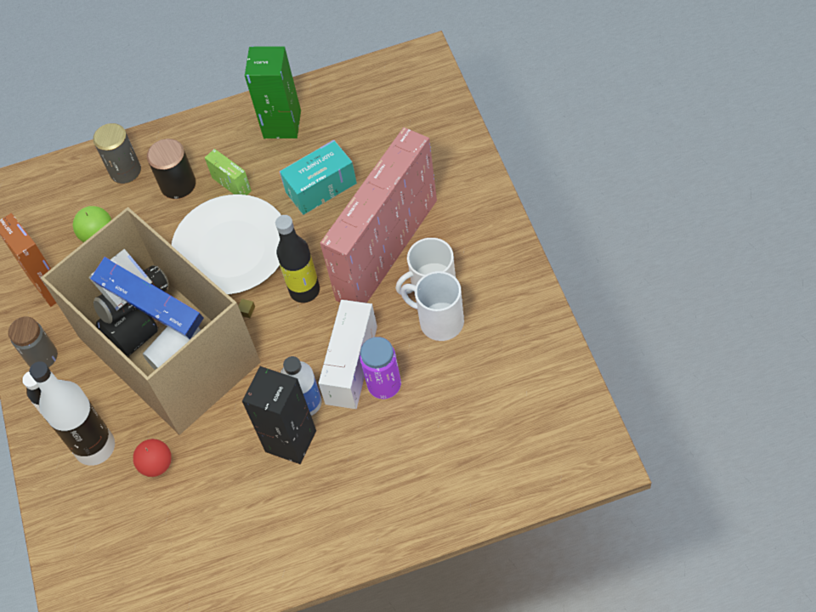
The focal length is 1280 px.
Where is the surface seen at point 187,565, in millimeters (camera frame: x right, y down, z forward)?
(-377, 444, 2188)

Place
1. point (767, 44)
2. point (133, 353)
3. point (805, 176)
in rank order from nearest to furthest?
1. point (133, 353)
2. point (805, 176)
3. point (767, 44)

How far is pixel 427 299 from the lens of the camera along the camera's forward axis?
2.372 m

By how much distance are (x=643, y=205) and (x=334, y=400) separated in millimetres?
1283

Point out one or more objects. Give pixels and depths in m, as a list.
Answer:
- box [318,177]: 2.487 m

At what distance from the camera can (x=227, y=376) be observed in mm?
2316

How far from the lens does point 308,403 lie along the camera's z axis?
2269 mm

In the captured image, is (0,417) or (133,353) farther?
(0,417)

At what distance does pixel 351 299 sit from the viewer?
238.2 centimetres

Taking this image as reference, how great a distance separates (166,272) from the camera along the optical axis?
2431 mm

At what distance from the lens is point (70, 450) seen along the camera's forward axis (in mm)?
2266

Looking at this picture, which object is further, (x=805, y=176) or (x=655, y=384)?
(x=805, y=176)

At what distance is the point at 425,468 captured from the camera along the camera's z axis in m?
2.239

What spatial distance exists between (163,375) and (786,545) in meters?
1.444

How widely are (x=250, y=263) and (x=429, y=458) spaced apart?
21.39 inches

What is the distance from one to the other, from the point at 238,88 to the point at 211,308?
137.1 centimetres

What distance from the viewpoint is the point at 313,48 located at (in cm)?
362.5

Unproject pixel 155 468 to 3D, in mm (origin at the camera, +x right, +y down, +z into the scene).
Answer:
(-441, 284, 2235)
